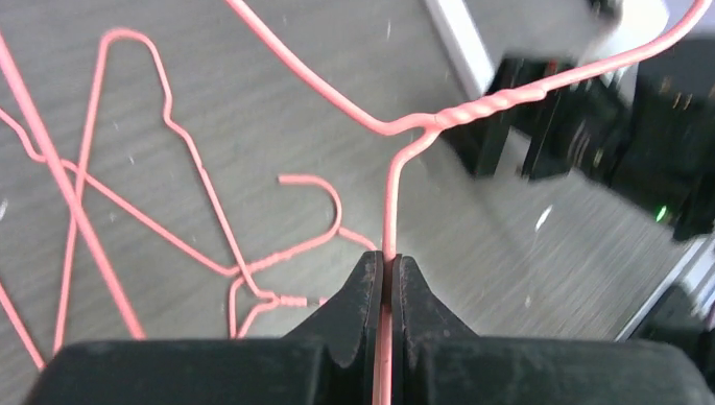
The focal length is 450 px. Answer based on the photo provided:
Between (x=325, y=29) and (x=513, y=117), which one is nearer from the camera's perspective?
(x=513, y=117)

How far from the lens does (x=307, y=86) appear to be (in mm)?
394

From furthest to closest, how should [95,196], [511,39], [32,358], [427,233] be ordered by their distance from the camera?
[511,39], [427,233], [95,196], [32,358]

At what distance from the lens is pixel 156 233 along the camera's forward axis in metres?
0.33

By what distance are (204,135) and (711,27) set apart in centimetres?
60.2

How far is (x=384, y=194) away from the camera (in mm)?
397

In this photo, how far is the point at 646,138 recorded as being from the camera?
25.8cm

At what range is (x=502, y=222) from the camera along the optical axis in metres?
0.44

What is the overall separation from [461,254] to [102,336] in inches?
11.31

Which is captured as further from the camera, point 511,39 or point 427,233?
point 511,39

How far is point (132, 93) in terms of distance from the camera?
1.120 ft

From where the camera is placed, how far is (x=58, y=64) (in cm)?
32.9

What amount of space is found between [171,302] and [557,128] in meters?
0.30

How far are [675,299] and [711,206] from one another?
1.018 ft

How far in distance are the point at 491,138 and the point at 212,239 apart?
0.22m

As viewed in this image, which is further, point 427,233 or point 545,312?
point 545,312

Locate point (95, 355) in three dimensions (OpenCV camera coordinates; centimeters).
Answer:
(-2.0, 1.1, 3.5)

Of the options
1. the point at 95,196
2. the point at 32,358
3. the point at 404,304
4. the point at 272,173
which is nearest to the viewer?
the point at 404,304

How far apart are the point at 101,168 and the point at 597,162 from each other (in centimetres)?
34.3

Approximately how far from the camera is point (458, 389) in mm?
31

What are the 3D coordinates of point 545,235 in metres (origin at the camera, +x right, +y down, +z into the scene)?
(0.196, 0.034, 0.455)

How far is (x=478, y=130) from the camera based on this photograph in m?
0.36

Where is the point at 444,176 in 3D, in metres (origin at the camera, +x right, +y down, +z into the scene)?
(0.083, -0.024, 0.424)
